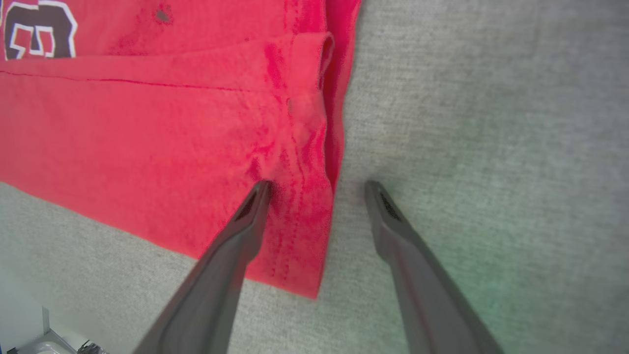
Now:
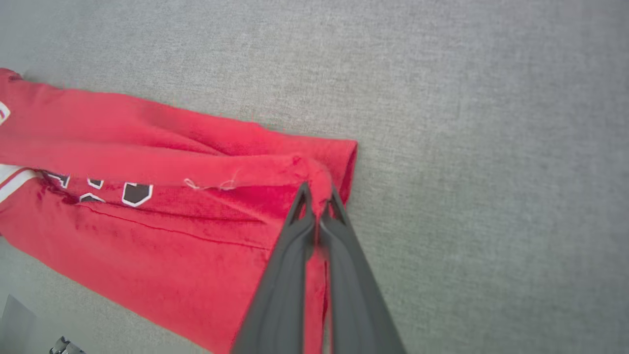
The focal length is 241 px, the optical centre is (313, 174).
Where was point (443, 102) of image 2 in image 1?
[507, 22]
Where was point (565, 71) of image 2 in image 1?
out of view
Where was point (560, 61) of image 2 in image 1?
out of view
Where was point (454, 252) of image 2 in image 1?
[498, 278]
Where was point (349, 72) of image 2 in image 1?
out of view
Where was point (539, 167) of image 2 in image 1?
out of view
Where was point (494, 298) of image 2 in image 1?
[546, 337]
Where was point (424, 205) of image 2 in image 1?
[458, 211]
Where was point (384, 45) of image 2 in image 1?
out of view
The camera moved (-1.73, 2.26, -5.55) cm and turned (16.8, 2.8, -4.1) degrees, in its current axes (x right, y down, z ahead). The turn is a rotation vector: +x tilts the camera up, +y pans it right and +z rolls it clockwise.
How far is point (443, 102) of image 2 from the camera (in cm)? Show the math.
Match in image 1: (507, 22)
Lens distortion: too large to triangulate
Depth by eye ≈ 14.0 cm
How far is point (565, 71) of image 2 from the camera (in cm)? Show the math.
Match in image 1: out of view, so can't triangulate
Depth by eye ≈ 12.8 cm
